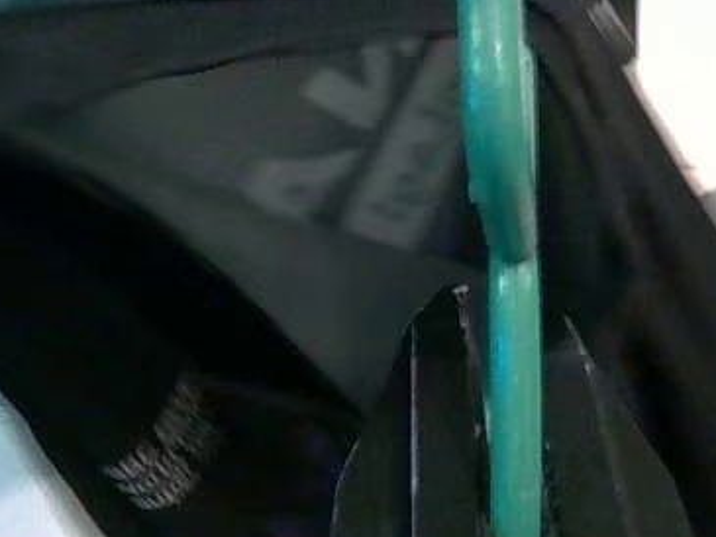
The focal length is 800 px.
depth reading for the green bar near x=479, y=38 = 62 millimeters
distance camera to pixel x=526, y=210 = 69 millimeters
pixel x=473, y=175 depth (from camera) = 67 millimeters
the green bar near x=479, y=38 → pixel x=479, y=2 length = 3 millimeters
camera range to pixel x=628, y=514 = 68 millimeters
